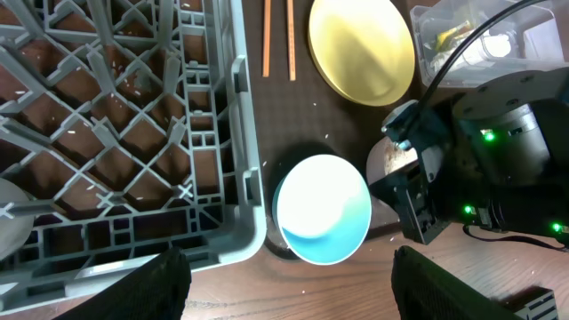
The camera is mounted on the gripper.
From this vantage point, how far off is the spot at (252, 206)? Its depth is about 23.4 centimeters.
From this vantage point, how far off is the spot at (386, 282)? Its depth is about 39.6 centimeters.
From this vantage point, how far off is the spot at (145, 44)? Its depth is about 29.1 centimeters.
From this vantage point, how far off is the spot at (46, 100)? Its depth is about 25.8 centimeters.
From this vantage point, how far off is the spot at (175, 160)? Its depth is about 29.5 centimeters.
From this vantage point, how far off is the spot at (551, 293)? Its depth is about 51.8 centimeters.
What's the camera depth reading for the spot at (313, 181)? It's roughly 35.4 centimeters from the lens.
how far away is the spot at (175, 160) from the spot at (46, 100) The distance is about 12.3 centimeters.
